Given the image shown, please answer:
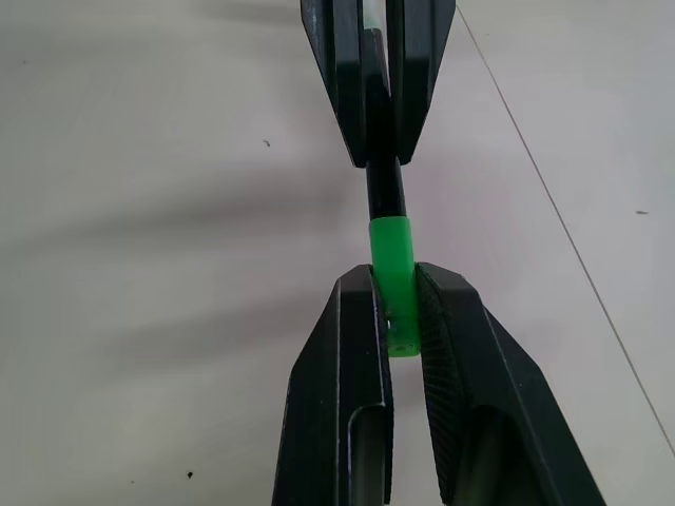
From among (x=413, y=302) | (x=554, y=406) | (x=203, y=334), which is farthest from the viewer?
(x=203, y=334)

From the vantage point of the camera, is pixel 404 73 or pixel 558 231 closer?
pixel 404 73

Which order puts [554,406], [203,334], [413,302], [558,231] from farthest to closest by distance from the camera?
[558,231] > [203,334] > [413,302] > [554,406]

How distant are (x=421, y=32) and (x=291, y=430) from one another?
0.276ft

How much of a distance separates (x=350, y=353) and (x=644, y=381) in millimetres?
203

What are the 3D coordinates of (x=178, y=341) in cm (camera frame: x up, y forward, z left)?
(-3.2, 14.8, 5.5)

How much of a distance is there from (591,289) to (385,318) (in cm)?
17.1

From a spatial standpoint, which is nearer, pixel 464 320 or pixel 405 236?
pixel 464 320

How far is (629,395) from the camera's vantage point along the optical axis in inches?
7.59

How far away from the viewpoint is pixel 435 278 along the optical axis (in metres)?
0.082

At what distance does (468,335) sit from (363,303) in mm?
19

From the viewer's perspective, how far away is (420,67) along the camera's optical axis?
0.094 meters

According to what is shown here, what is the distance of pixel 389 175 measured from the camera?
0.104m

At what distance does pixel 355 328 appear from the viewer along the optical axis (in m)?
0.069

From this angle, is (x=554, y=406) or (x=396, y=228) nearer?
(x=554, y=406)

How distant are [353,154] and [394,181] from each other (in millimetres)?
13

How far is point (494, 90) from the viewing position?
0.807 feet

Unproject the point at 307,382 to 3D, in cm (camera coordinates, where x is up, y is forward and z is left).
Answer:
(-2.0, 6.5, 0.4)

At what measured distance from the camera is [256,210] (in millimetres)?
173

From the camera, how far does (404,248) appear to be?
0.095m

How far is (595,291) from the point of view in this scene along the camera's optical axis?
8.35 inches

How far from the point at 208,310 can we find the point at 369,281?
0.293 feet

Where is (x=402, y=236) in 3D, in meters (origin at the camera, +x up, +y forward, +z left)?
(0.004, 0.096, -0.016)
